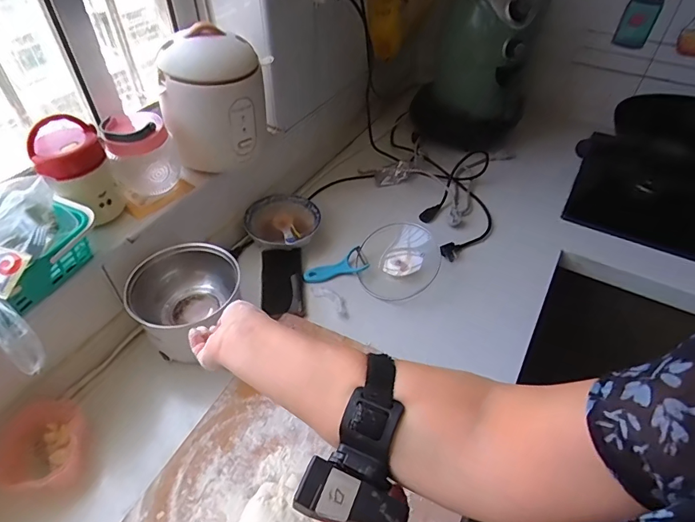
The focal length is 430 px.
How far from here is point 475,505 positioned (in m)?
0.257

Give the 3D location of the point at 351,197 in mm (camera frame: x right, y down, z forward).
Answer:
(11, -159, 1082)

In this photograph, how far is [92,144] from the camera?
0.628m

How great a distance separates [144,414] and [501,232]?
825 millimetres

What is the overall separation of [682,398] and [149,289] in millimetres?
649

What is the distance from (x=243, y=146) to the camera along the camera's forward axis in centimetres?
74.9

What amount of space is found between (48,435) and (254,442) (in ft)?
0.958

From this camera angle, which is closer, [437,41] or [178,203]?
[178,203]

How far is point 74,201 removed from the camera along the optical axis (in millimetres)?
610

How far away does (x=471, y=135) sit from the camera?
49.69 inches

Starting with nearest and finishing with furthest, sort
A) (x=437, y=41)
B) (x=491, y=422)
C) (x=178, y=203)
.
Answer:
(x=491, y=422) < (x=178, y=203) < (x=437, y=41)

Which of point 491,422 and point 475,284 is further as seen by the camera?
point 475,284

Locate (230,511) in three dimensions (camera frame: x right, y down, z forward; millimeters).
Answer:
(-146, 311, 527)

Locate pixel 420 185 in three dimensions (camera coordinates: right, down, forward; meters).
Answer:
(0.175, -0.182, 1.042)

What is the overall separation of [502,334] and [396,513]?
0.606 m

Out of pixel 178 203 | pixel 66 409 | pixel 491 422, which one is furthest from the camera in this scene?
pixel 178 203

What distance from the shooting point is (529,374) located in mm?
816

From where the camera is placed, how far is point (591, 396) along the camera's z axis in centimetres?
22.3

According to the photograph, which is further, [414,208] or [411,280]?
[414,208]

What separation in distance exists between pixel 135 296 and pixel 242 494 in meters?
0.320

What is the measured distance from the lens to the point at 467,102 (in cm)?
112.7

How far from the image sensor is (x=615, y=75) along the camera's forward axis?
1.328 m

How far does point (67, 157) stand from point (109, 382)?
0.443 metres
